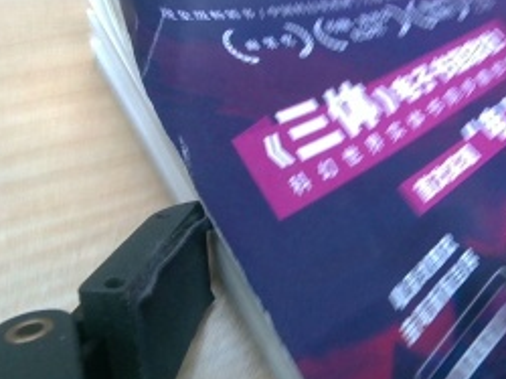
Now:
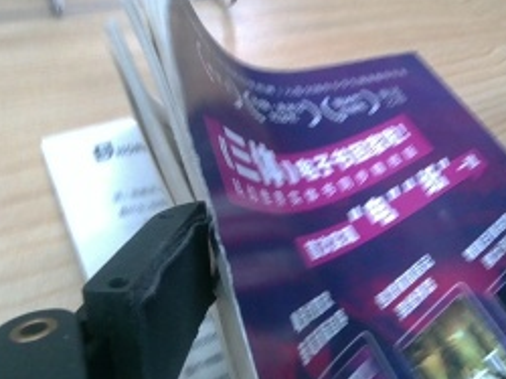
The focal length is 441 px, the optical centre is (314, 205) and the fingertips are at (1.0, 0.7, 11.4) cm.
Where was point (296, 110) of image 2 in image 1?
[381, 19]
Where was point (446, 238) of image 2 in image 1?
out of view
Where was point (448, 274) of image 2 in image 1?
out of view
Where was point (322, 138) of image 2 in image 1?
[415, 50]
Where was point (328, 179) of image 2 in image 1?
[433, 94]
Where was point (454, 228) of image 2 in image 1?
out of view
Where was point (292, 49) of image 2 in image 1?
out of view
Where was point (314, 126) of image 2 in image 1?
[404, 35]
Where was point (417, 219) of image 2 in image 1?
out of view
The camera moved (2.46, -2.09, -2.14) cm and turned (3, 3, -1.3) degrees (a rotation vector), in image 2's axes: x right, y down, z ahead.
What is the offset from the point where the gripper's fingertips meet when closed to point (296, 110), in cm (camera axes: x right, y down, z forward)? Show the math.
In image 1: (381, 19)
Lens distortion: small
Without the rotation = (381, 19) rotated by (-3, -3, 1.3) degrees = (360, 48)
Disparity in x = 360 - 296 = 64 px
Pixels from centre = 360 - 314 = 46 px
Depth = (focal length * move right - pixels from centre * move ahead) / disparity = (441 * 2.46 - 46 * (-2.14)) / 64 = (1084.86 - (-98.44)) / 64 = 1183.3 / 64 = 18.5 cm
Right of the camera = (x - centre x) * depth / focal length = (296 - 314) * 18.5 / 441 = -0.8 cm
Down from the camera = (y - centre y) * depth / focal length = (110 - 205) * 18.5 / 441 = -4.0 cm
Offset = (right, down, depth) - fingertips = (-0.8, -4.0, 18.5) - (1.0, 0.7, 11.4) = (-1.8, -4.7, 7.1) cm
Would closing now pinch that exact spot? no
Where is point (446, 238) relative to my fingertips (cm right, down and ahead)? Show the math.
In image 1: out of view, so can't triangulate
Depth by eye ≈ 16.7 cm
Right of the camera = (x - centre x) * depth / focal length = (446 - 314) * 16.7 / 441 = 5.0 cm
Down from the camera = (y - centre y) * depth / focal length = (238 - 205) * 16.7 / 441 = 1.2 cm
Offset = (right, down, depth) - fingertips = (5.0, 1.2, 16.7) - (1.0, 0.7, 11.4) = (4.0, 0.5, 5.3) cm
Would closing now pinch that exact spot? no
